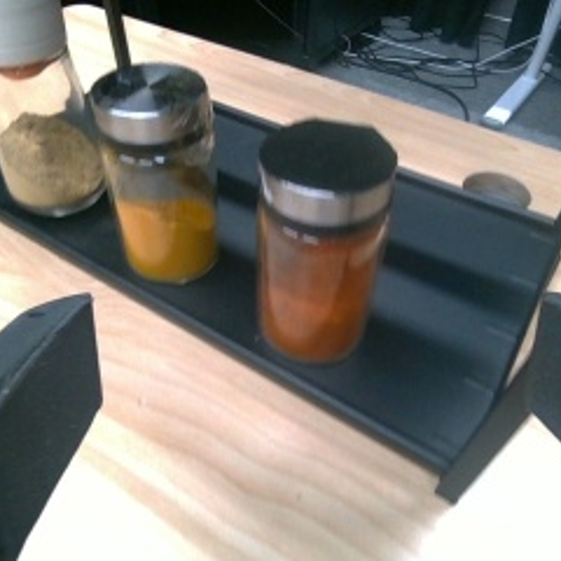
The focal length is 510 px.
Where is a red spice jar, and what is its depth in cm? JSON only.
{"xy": [323, 241], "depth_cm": 19.7}
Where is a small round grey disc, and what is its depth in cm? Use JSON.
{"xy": [496, 190], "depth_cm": 37.2}
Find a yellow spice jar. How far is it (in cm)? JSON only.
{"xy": [157, 176], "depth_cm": 23.9}
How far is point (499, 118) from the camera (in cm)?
174.9
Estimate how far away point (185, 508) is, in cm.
21.8
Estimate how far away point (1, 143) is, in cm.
29.2
